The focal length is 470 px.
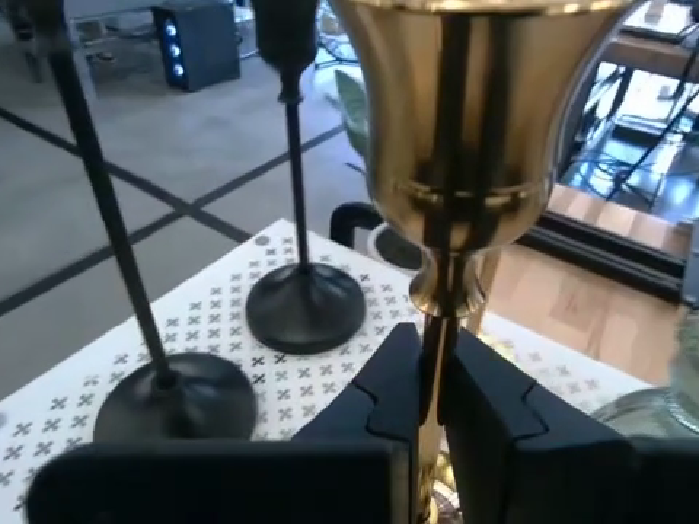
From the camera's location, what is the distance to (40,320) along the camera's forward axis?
1.746 m

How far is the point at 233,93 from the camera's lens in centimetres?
347.4

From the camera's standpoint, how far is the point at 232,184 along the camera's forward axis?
98.49 inches

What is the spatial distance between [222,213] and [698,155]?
8.723 ft

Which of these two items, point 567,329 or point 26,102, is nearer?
point 567,329

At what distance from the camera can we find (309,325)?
258 mm

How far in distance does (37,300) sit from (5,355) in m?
0.263

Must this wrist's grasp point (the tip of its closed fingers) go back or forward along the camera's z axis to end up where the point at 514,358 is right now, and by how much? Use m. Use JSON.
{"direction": "forward", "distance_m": 0.145}

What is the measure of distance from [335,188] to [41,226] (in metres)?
1.349

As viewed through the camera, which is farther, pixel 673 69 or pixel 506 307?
pixel 673 69

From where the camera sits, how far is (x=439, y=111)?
0.064 m

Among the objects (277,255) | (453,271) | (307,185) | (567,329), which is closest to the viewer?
(453,271)

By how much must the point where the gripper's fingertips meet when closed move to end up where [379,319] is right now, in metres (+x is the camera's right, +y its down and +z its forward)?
(-0.001, 0.014, 0.168)

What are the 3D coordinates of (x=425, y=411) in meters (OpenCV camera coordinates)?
(0.015, 0.030, 0.093)

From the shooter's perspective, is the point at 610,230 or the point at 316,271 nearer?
the point at 316,271

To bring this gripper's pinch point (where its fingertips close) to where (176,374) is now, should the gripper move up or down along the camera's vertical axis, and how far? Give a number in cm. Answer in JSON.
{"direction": "down", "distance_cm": 2.9}

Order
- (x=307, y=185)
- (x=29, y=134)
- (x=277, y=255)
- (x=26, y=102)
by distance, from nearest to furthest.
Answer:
(x=277, y=255)
(x=307, y=185)
(x=29, y=134)
(x=26, y=102)

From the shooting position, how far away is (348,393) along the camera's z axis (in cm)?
7.2

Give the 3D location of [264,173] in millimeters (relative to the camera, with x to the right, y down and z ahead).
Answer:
(-453, -474, 2593)

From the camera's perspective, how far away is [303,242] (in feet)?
0.824

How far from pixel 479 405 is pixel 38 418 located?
23.5 centimetres

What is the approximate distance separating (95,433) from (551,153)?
8.85 inches

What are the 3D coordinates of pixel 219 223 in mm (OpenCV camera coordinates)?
(-592, -176, 2222)

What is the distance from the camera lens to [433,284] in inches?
3.30

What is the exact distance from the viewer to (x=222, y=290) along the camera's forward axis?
29.6 centimetres

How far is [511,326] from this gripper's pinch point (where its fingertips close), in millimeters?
181

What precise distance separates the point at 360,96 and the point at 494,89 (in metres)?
0.394
